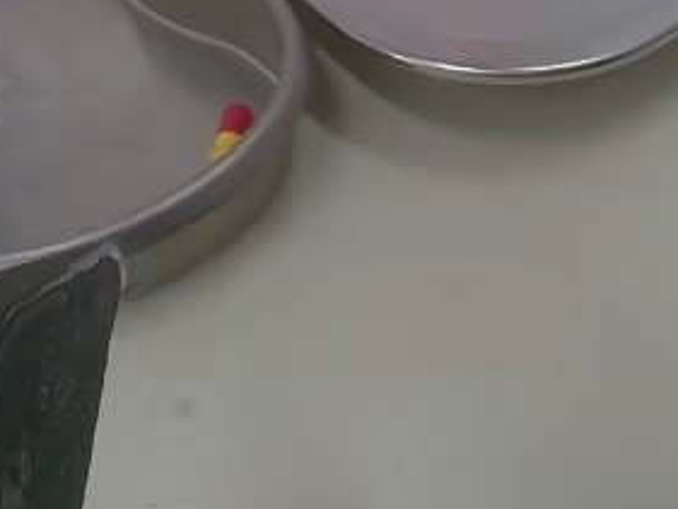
Compare point <423, 449> with point <394, 206>: which one is closer to the camera? Answer in a sentence.
Point <423, 449> is closest.
Need to know the nearer one: point <211, 59> or point <457, 278>. Answer in a sentence.
It's point <457, 278>.
Could you estimate how far point <27, 293> is from the camera? Answer in a sentence.
I'd estimate 0.082 meters.
Give me the range from the camera to point <370, 297>. Tell me briefly.
0.190 meters.
Need depth of point <54, 379> from the camera. Tell me briefly.
About 0.084 meters from the camera.
